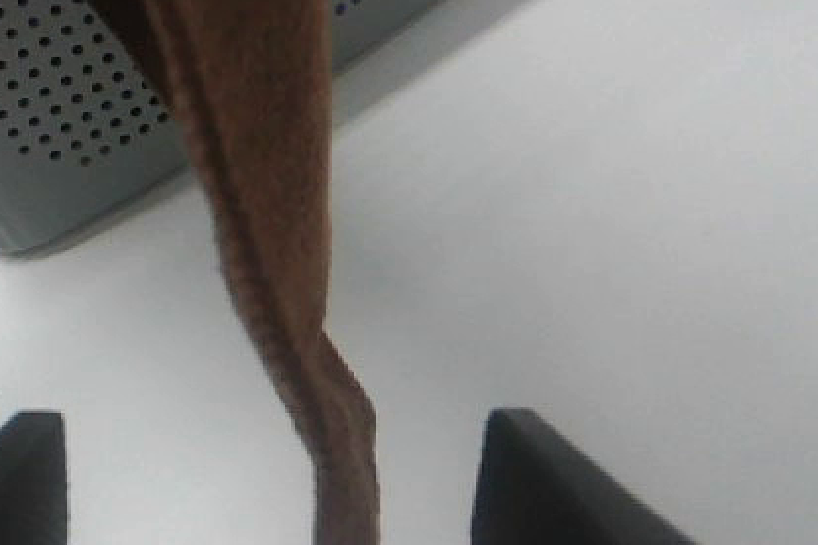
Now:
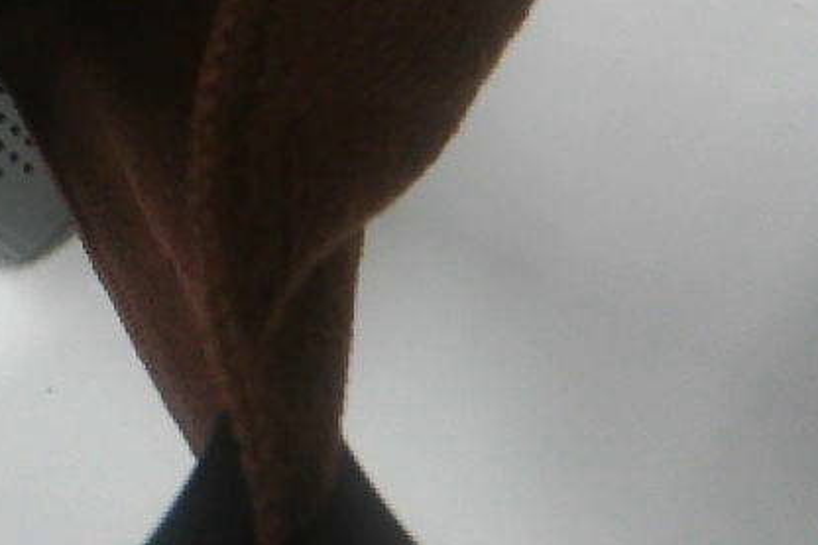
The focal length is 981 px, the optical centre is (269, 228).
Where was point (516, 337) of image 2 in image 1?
hidden
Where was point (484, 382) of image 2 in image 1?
hidden
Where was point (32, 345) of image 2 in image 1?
out of view
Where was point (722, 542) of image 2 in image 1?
out of view
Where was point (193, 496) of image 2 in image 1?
on the gripper
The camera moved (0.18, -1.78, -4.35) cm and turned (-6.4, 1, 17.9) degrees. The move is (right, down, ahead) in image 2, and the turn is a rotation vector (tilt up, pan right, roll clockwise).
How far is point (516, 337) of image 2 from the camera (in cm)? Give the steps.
In image 1: hidden, so can't triangulate
Depth by eye ≈ 32.8 cm
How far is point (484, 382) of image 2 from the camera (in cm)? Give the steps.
In image 1: hidden, so can't triangulate
Depth by eye ≈ 32.4 cm
